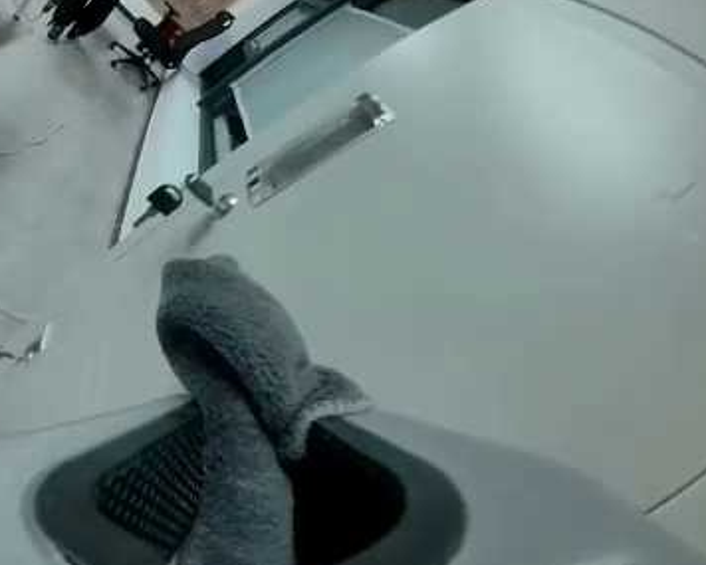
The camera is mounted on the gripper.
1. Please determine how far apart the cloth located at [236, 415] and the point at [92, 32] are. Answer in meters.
3.64 meters
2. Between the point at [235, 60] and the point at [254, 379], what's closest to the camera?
the point at [254, 379]
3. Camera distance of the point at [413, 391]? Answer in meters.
0.11 meters
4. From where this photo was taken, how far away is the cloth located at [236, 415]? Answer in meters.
0.08 meters
